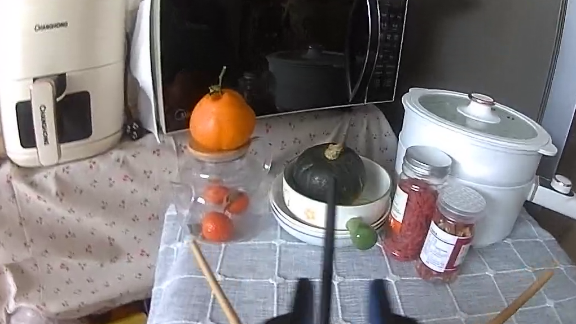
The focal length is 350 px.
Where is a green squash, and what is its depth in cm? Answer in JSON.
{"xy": [325, 162], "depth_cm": 44.8}
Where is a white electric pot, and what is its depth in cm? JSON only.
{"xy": [495, 147], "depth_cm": 38.8}
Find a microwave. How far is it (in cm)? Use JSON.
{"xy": [303, 34], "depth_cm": 49.7}
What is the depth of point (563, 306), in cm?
39.1
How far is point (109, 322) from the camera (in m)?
0.49
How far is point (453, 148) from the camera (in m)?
0.41
